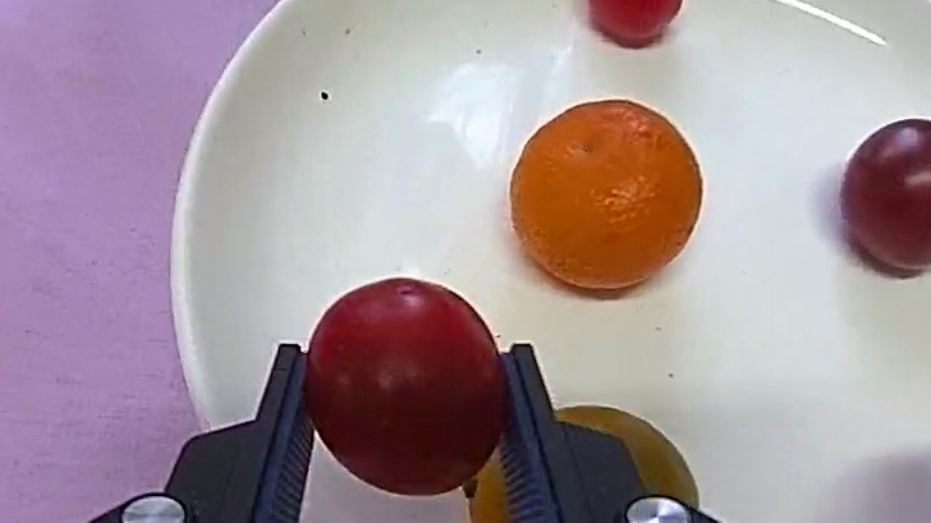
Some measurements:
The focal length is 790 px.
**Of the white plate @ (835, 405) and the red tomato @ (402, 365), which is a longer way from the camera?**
white plate

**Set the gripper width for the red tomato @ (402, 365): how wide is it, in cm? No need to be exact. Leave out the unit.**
3

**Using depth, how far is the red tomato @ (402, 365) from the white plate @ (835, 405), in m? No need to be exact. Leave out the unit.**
0.12

